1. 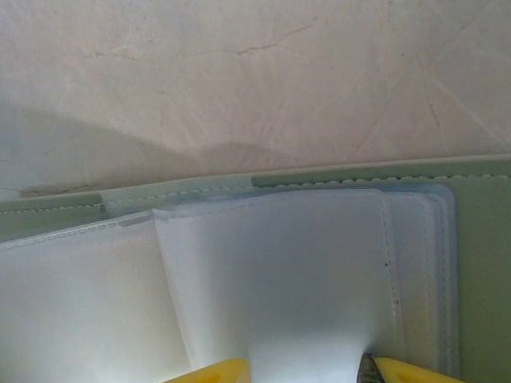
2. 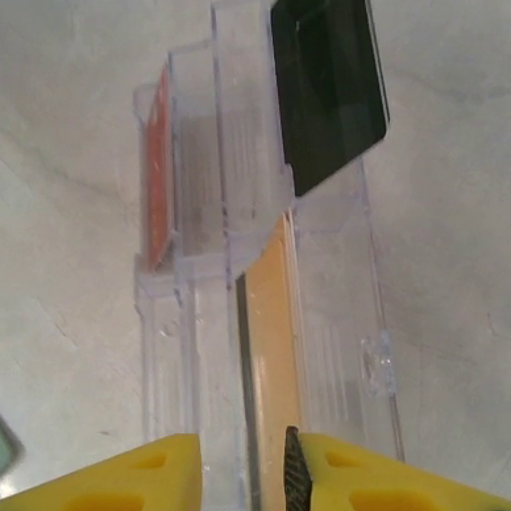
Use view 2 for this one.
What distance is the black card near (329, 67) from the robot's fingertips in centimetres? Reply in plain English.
Close to 12.2 cm.
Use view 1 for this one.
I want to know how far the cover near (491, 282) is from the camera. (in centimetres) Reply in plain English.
Its depth is about 7.6 cm.
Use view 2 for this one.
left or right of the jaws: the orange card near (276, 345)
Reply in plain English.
Right, no doubt.
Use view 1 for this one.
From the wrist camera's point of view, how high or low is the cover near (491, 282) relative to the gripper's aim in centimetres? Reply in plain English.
Should be 3.0 cm up.
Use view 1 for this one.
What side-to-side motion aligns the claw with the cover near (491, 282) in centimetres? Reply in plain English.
My estimate is 3.7 cm right.
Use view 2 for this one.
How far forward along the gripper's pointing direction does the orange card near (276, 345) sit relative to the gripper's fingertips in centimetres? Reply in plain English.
6.1 cm ahead.
